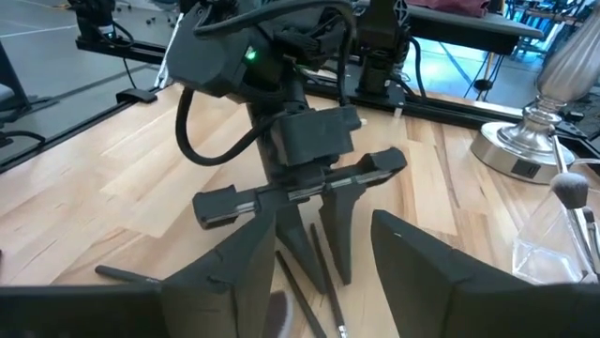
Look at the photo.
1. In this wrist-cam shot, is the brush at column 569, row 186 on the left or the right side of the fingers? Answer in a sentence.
In the photo, the brush at column 569, row 186 is found to the right of the gripper.
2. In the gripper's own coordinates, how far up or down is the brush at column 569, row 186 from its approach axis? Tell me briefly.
The gripper should go 1.3 in down.
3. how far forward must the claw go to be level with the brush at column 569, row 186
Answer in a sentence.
Ignoring sideways offset, the brush at column 569, row 186 is ahead of the fingertips along the gripper's pointing direction by 4.4 in.
